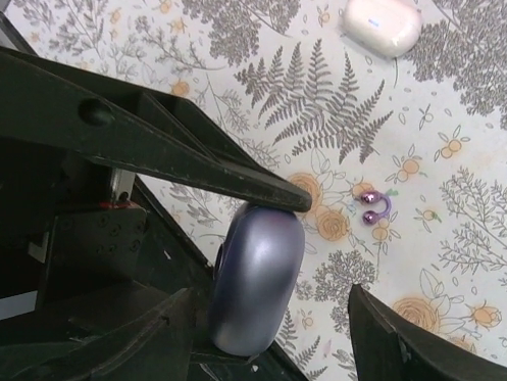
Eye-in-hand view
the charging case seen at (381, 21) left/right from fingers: right by 8.4 cm
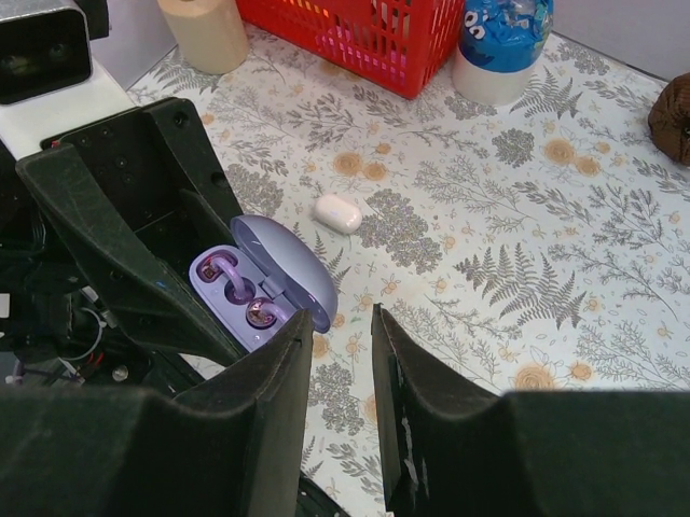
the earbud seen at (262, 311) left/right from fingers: left by 3.3 cm
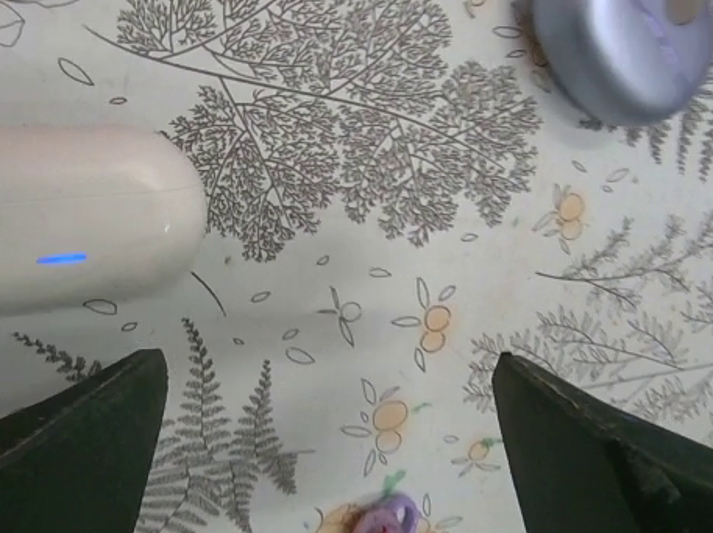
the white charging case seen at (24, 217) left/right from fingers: left by 6.5 cm
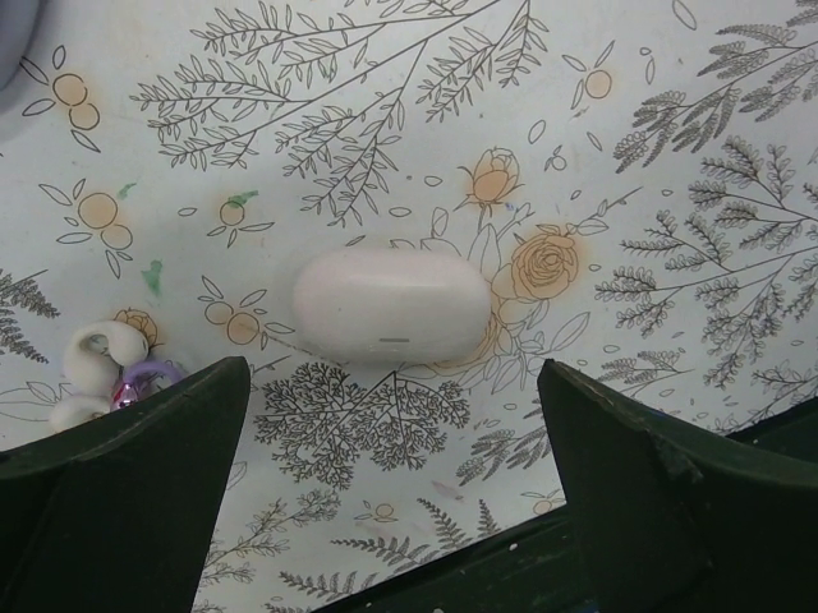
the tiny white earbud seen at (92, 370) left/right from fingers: left by 10.7 cm
